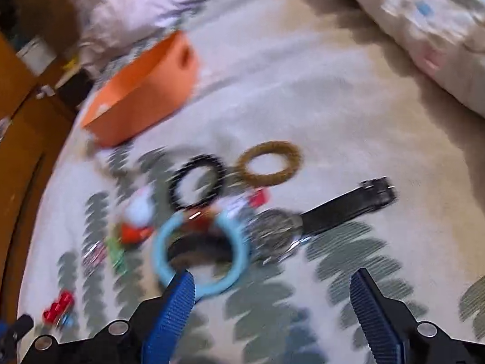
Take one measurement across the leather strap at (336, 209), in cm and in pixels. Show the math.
True size ≈ 6.8 cm
Endpoints: (302, 223), (392, 187)
Apparent size = sqrt((392 - 302)^2 + (223 - 187)^2) = 97 px
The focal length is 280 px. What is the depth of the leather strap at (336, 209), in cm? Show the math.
Distance = focal length * true size / apparent size = 280 * 6.8 / 97 = 19.6 cm
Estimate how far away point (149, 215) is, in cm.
24.7
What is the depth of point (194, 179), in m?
0.266
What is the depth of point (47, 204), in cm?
39.7
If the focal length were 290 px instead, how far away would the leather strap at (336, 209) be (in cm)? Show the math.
Distance = focal length * true size / apparent size = 290 * 6.8 / 97 = 20.3 cm
